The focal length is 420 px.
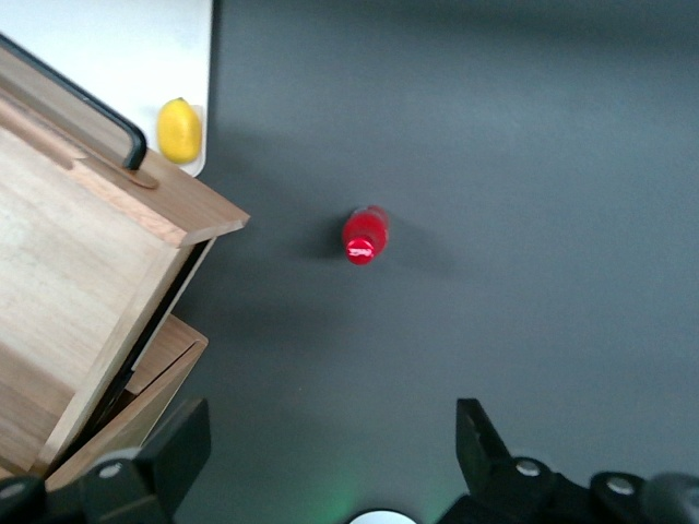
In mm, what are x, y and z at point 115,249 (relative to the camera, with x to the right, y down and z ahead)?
(-230, -12, 401)

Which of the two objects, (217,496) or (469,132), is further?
(217,496)

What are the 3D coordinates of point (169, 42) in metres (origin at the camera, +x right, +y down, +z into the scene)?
(-0.243, -0.290, 0.549)

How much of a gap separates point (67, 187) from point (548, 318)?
2.011 feet

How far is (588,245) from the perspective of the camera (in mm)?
580

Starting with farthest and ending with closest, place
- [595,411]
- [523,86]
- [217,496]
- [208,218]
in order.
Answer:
[217,496], [595,411], [523,86], [208,218]

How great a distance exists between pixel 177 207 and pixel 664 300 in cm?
64.3

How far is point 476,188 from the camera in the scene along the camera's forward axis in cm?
57.1

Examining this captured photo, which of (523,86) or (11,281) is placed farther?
(523,86)

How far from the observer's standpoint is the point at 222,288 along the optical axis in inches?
24.94

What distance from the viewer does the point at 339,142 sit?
56.9 centimetres

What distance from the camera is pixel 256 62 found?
550 mm

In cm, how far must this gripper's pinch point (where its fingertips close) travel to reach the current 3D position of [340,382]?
52.3

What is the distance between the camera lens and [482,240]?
1.930 ft

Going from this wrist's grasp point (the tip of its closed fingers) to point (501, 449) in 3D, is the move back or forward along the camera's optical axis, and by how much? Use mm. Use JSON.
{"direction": "back", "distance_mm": 47}

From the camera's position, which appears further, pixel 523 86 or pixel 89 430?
pixel 523 86

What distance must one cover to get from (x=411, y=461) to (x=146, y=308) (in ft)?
1.69

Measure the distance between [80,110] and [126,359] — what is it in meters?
0.22

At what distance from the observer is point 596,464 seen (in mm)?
665

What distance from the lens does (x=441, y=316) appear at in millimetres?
621

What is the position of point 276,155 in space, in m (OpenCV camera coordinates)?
(-0.107, -0.147, 0.579)

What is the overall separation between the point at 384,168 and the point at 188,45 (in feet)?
1.00

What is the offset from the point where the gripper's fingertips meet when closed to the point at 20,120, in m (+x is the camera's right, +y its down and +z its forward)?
(-0.223, -0.152, 0.135)

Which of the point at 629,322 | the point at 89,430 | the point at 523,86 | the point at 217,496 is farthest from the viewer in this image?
the point at 217,496

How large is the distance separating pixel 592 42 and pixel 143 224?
1.820 feet

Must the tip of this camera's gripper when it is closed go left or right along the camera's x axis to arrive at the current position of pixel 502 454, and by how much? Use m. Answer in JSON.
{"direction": "right", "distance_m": 0.049}

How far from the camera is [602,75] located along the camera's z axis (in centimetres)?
52.6
